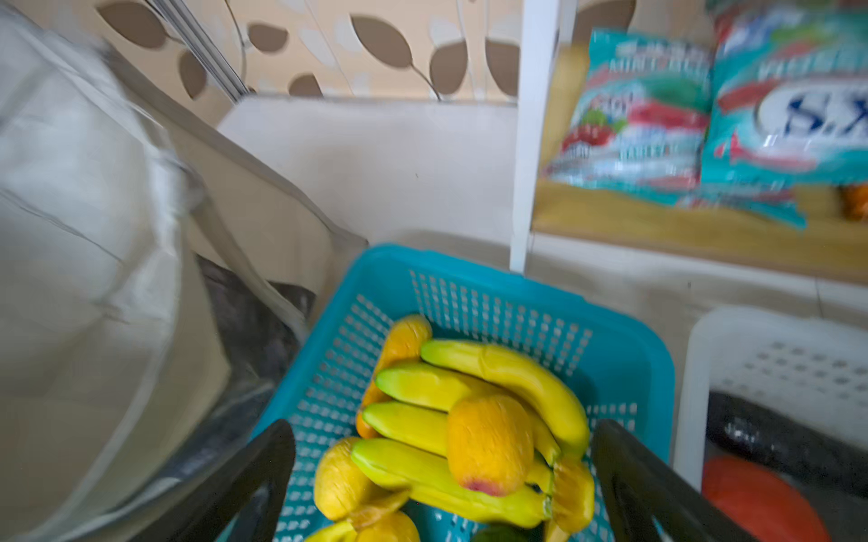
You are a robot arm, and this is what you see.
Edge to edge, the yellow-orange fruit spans 6.2 centimeters.
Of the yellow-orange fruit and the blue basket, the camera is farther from the blue basket.
